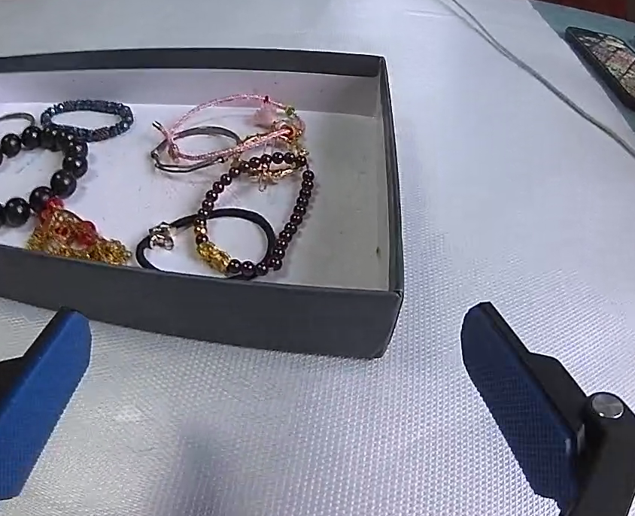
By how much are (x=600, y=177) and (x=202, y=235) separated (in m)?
0.24

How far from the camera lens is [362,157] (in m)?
0.25

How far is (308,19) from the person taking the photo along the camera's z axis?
0.39m

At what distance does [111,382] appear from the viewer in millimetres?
157

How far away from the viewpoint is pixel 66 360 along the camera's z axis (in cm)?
9.4

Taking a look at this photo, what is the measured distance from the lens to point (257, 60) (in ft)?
0.84

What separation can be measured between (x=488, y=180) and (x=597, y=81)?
21.2 cm

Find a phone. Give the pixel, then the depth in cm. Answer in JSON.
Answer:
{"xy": [627, 71], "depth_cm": 33.8}

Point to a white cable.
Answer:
(563, 98)

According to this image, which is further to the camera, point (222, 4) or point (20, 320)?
point (222, 4)

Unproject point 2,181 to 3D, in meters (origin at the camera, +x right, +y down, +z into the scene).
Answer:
(-0.183, -0.039, 0.223)

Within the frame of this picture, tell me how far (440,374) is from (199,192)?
0.464 feet

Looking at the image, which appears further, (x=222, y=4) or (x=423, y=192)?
(x=222, y=4)

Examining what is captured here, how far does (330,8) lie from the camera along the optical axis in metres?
0.41

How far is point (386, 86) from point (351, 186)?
0.06 m

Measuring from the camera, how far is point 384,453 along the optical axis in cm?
14.7

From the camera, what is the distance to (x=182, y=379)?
16.1 cm

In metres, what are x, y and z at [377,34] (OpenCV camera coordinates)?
(0.056, -0.193, 0.370)

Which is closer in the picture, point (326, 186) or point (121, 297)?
point (121, 297)
